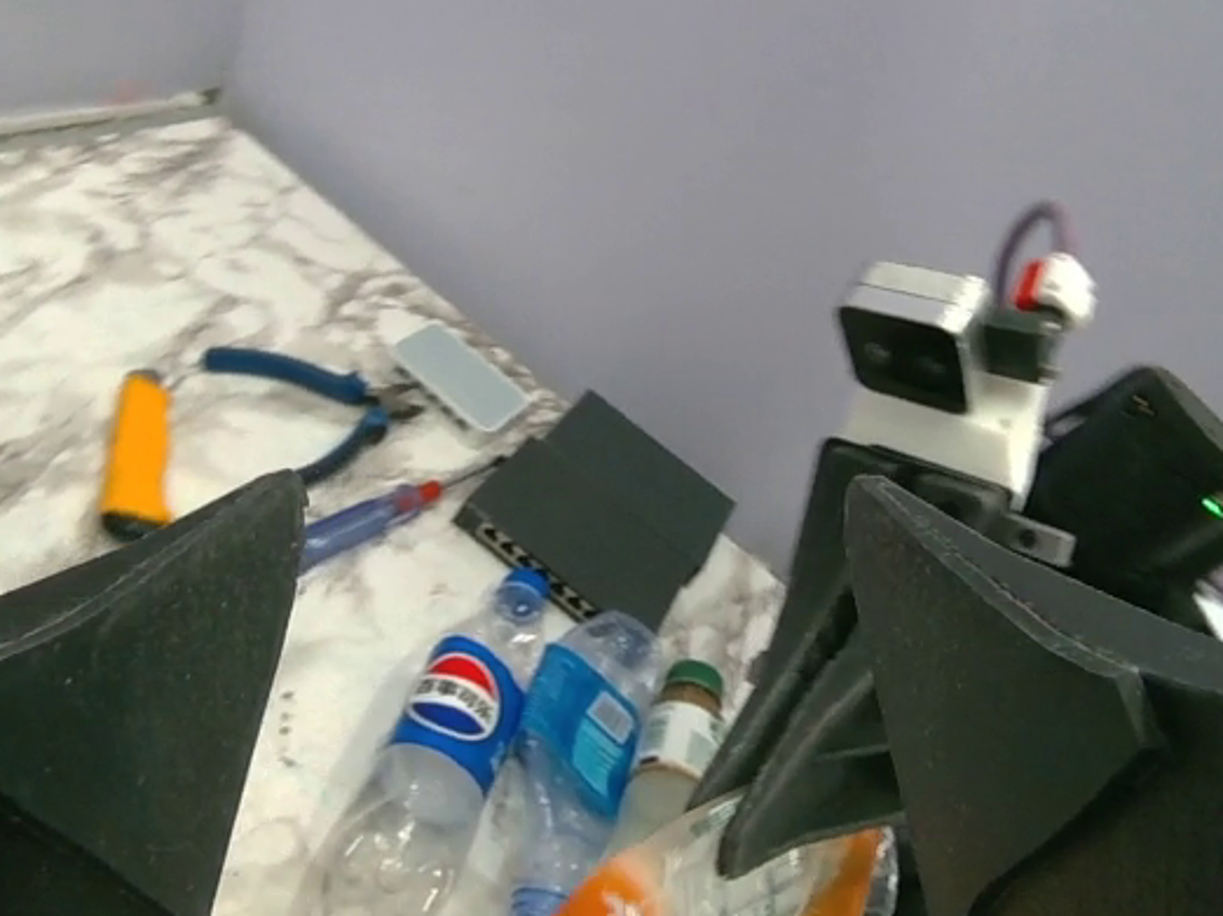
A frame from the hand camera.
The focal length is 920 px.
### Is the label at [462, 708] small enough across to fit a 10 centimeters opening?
yes

